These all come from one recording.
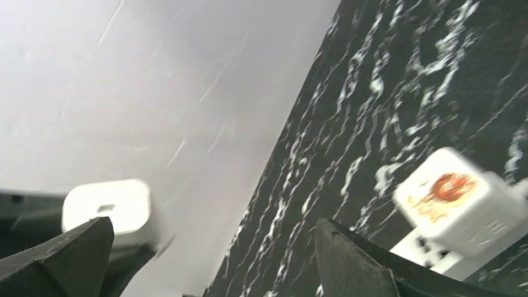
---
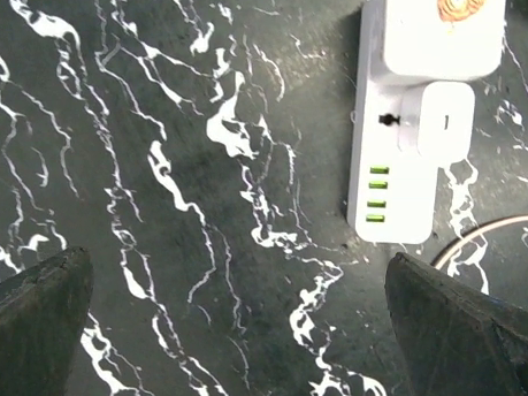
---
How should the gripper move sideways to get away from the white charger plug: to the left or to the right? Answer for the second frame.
Left

